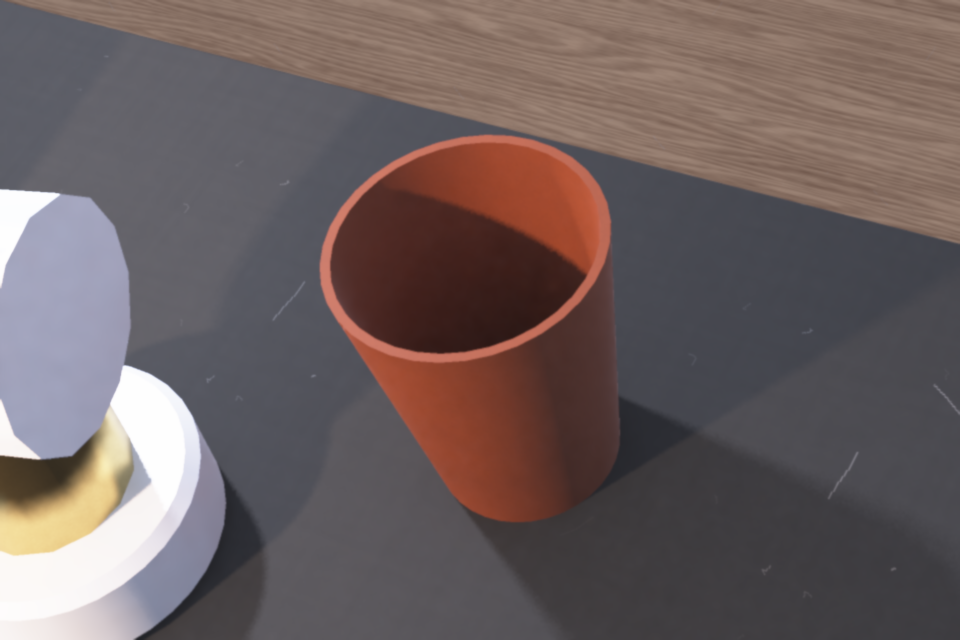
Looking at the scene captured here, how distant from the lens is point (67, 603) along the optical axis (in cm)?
62.1

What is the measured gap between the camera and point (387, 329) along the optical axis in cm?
62.9

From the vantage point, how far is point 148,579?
63.0 cm

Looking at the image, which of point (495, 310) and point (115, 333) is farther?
point (495, 310)

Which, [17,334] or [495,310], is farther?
[495,310]

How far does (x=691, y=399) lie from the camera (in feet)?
2.170

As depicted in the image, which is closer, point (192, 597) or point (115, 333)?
point (115, 333)

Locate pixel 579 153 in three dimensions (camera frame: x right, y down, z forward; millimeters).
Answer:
(36, -61, 741)

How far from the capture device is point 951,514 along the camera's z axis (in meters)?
0.615

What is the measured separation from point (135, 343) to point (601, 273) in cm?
22.3

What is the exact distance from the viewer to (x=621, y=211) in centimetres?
71.9

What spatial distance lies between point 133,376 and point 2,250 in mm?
132

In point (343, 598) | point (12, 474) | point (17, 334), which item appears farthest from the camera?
point (343, 598)

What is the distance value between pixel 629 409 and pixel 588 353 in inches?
3.20

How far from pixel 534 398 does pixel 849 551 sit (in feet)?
0.365

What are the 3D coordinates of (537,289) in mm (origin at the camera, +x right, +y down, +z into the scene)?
(18, -10, 649)

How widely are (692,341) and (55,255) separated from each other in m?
0.221

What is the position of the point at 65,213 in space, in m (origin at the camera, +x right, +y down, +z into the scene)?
(-0.116, -0.030, 0.568)

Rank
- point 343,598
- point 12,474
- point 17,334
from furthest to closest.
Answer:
point 343,598 > point 12,474 > point 17,334

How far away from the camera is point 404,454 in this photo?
26.44 inches

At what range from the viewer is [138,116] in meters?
0.803

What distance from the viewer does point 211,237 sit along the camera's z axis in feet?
2.470

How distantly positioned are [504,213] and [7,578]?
7.52 inches
